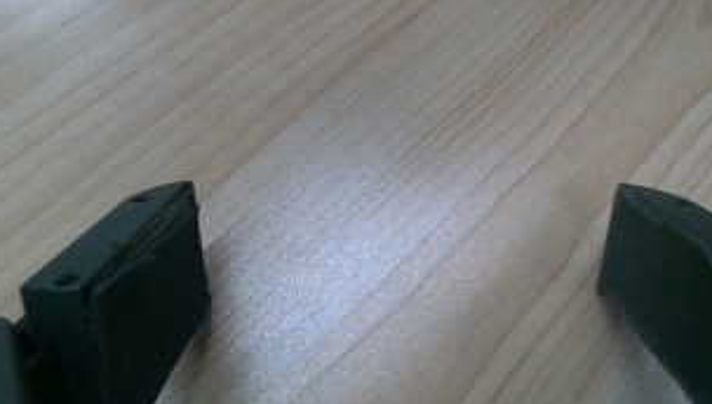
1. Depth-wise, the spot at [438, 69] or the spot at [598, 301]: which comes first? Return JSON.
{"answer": "spot at [598, 301]"}
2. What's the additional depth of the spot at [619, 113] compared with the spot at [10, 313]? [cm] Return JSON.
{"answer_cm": 2.1}
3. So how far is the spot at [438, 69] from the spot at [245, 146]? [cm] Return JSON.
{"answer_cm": 5.1}
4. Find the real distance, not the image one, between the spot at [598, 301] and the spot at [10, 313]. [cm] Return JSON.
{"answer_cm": 11.7}
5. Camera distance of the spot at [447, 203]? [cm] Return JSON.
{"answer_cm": 11.1}
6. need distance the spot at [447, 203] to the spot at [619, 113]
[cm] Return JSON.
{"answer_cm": 5.0}
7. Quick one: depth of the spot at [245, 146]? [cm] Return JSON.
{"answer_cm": 11.8}
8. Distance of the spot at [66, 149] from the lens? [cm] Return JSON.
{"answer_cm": 11.8}
